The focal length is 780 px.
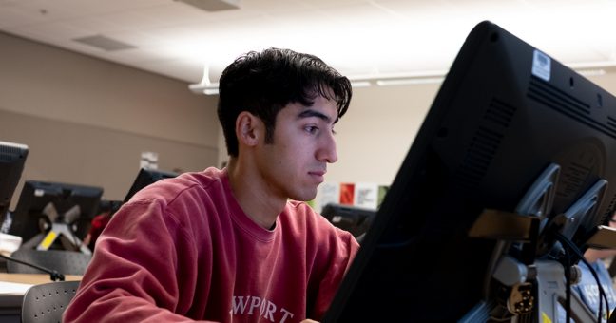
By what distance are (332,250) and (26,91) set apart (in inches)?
316

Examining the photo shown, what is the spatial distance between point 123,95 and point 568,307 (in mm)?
9297

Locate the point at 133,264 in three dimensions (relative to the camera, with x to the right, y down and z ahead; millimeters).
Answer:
(-233, 138, 1047)

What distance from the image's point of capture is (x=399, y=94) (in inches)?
373

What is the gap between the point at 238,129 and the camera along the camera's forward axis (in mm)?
1400

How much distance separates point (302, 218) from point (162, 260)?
0.49m

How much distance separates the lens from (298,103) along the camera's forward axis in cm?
132

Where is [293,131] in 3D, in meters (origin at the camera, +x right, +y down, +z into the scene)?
(-0.02, -0.05, 1.31)

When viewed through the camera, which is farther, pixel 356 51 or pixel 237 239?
pixel 356 51

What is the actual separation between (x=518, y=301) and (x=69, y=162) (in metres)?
8.87

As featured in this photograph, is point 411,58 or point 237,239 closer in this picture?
point 237,239

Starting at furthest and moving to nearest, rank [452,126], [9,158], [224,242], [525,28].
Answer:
[525,28] > [9,158] > [224,242] > [452,126]

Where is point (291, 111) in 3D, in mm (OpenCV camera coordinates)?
(-28, -84, 1322)

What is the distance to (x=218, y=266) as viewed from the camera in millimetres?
1272

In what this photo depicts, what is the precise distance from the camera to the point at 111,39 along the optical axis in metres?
8.25

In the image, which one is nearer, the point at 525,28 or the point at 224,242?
the point at 224,242

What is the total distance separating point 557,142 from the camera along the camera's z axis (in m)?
0.93

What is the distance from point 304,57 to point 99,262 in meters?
0.53

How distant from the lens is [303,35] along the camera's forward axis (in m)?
7.43

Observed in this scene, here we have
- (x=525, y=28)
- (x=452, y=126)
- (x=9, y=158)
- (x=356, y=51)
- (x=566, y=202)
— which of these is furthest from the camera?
(x=356, y=51)

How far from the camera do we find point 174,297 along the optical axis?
3.61 feet

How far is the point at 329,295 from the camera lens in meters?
1.47

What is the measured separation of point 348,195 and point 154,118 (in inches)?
108
